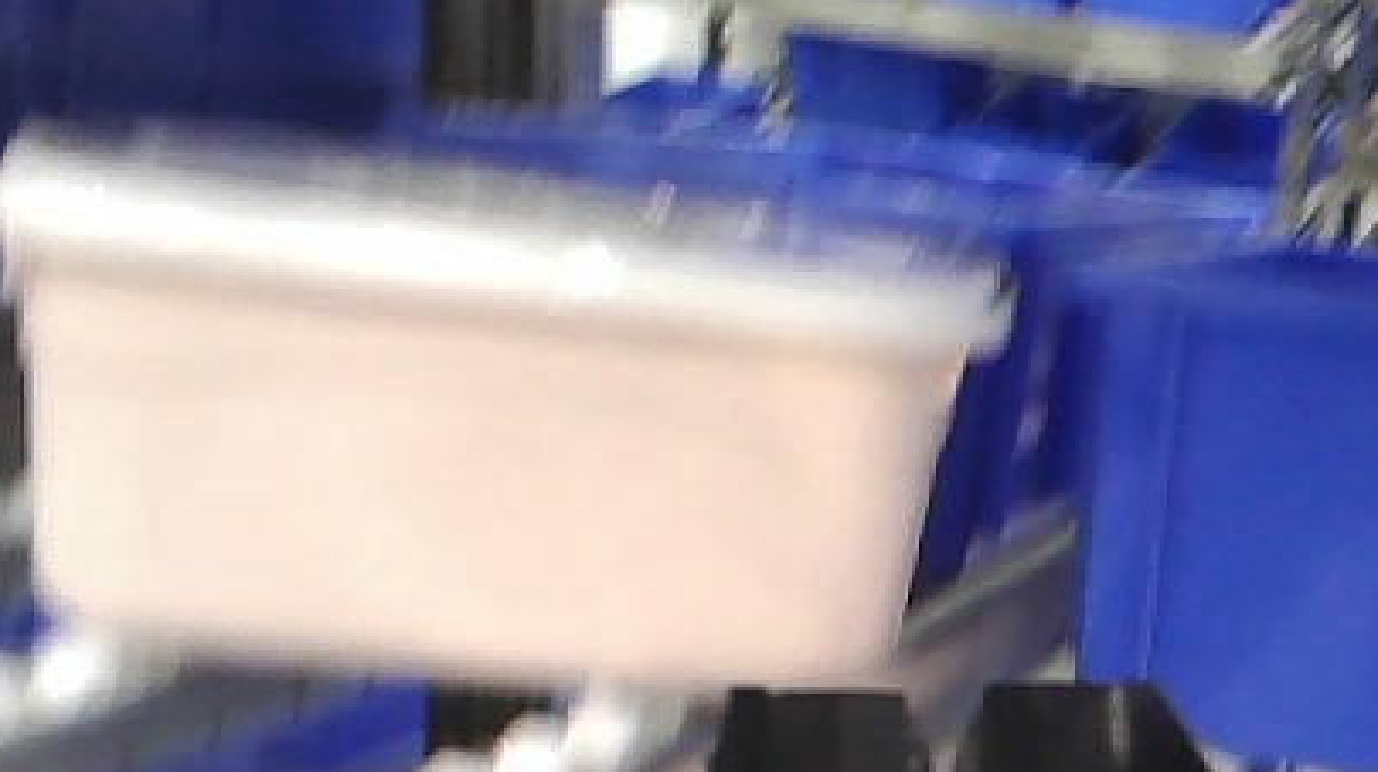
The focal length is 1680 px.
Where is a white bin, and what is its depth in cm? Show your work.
Pixel: (372, 413)
Opposite edges: (28, 379), (931, 476)
Apparent span = sqrt((931 - 28)^2 + (476 - 379)^2) = 908 px
Physical span ≈ 27.3 cm
Distance = focal length * physical span / apparent span = 1680 * 27.3 / 908 = 50.5 cm
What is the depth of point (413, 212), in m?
0.49
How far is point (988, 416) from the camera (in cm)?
73.2
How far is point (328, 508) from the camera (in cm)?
51.9
